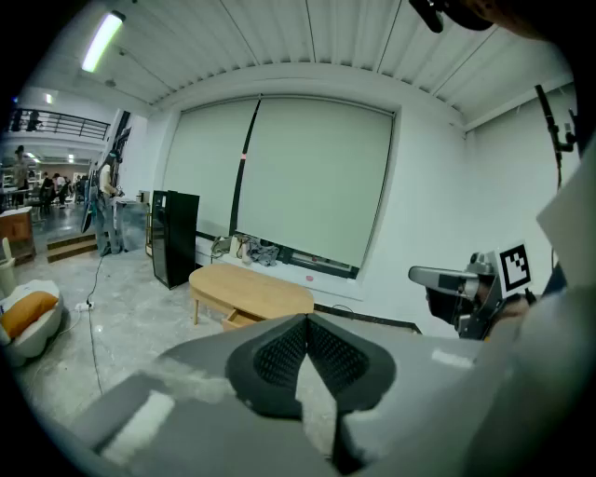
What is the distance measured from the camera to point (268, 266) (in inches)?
61.72

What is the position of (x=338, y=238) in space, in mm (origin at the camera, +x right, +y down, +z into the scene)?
(433, -1, 1537)

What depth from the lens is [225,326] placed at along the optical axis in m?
0.67

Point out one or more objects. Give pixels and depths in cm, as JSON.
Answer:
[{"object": "table", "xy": [250, 292], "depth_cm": 93.2}, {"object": "drawer", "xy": [240, 320], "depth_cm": 79.6}]

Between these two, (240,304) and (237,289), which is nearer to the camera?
(240,304)

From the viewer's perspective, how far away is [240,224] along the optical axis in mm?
1763

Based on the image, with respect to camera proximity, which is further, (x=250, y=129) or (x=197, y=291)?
(x=250, y=129)

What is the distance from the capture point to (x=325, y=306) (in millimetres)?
1489

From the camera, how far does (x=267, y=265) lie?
1571mm

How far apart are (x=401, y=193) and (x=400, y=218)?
24.7cm

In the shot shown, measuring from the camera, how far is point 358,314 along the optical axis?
56.33 inches

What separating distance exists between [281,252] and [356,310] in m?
1.18

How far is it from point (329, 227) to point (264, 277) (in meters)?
0.86

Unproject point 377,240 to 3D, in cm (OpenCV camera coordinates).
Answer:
(76.7, 1.7, 128.1)

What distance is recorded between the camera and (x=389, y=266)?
4.231 feet

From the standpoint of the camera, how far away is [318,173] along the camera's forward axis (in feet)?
4.76

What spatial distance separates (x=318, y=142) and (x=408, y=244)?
1.45m

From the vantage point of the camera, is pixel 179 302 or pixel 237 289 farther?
pixel 179 302
